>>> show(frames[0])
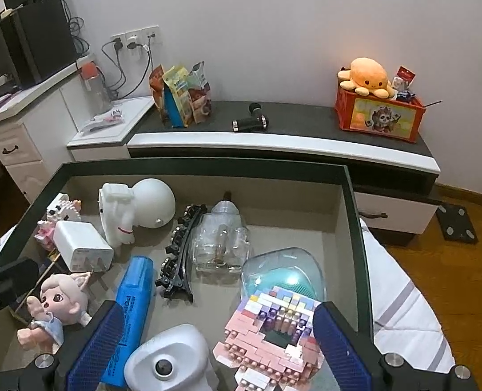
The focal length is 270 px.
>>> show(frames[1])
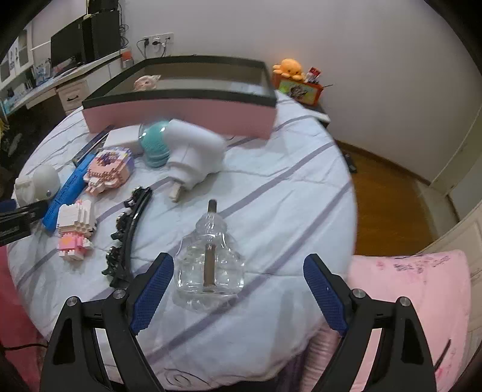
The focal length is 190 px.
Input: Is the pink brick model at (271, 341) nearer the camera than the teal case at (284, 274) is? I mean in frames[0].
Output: Yes.
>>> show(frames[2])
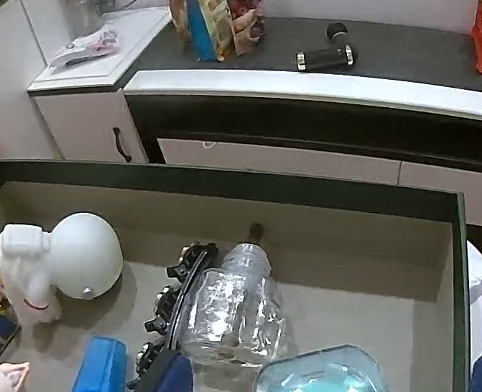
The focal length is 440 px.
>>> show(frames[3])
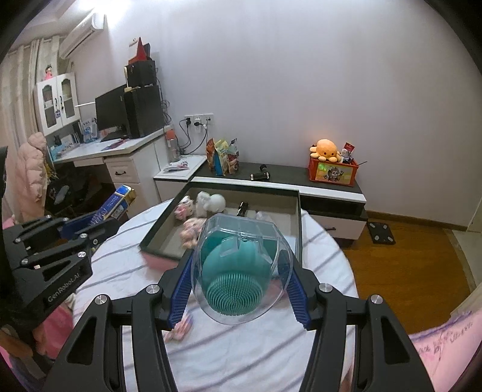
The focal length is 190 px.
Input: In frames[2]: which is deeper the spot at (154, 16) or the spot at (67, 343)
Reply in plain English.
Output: Depth comparison of the spot at (154, 16) and the spot at (67, 343): the farther is the spot at (154, 16).
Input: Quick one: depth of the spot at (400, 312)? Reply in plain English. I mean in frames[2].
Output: The z-distance from the camera to the spot at (400, 312) is 20.1 centimeters.
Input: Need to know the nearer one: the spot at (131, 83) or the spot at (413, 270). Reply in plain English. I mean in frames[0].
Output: Between the spot at (131, 83) and the spot at (413, 270), the one closer to the camera is the spot at (413, 270).
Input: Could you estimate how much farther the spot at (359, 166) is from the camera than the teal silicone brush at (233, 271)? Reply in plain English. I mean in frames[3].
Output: Measured from the camera, the spot at (359, 166) sits behind the teal silicone brush at (233, 271) by 111.6 centimeters.
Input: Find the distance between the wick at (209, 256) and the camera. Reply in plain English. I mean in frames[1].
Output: Seen from the camera, the wick at (209, 256) lies at a depth of 12.2 centimeters.
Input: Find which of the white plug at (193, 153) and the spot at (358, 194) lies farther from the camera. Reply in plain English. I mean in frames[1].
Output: For the white plug at (193, 153) versus the spot at (358, 194), the deeper object is the spot at (358, 194).
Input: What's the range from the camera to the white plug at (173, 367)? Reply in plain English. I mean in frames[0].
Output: Seen from the camera, the white plug at (173, 367) lies at a depth of 10.8 centimeters.
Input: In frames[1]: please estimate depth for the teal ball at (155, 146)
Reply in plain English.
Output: Looking through the camera, the teal ball at (155, 146) is about 17.3 centimeters away.
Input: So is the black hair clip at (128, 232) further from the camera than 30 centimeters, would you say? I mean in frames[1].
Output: No.
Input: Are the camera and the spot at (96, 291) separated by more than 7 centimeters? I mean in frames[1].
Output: Yes.
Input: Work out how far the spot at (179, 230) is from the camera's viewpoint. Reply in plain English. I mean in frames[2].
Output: The distance between the lens and the spot at (179, 230) is 24.5 centimeters.
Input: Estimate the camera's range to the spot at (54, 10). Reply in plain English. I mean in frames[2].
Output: The distance from the camera to the spot at (54, 10) is 109.4 centimeters.
